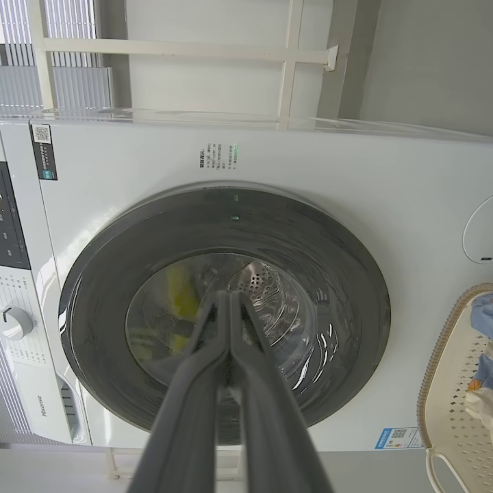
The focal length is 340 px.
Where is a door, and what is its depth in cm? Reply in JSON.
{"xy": [328, 273], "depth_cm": 42.9}
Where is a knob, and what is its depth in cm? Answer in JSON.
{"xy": [16, 322], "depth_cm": 49.7}
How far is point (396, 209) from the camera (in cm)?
42.9
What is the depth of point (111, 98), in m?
1.174
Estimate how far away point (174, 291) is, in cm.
49.9
